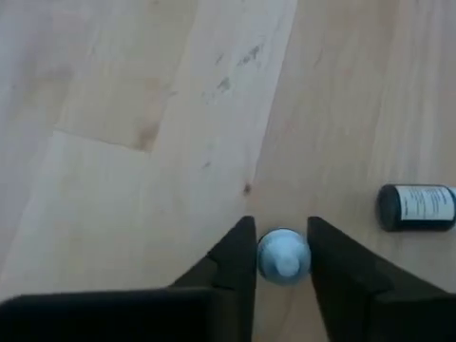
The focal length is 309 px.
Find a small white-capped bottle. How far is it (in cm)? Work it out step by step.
Position in the image: (283, 256)
Edge pixels: (284, 228), (284, 284)
Size in the image = 284 - 228 = 56 px
Physical size ≈ 1.8 cm
Depth = focal length * physical size / size in the image = 309 * 1.8 / 56 = 9.9 cm
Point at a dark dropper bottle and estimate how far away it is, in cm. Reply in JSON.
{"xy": [441, 206], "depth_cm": 10.8}
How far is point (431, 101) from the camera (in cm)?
13.1
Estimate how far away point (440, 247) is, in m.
0.12
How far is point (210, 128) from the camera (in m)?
0.13
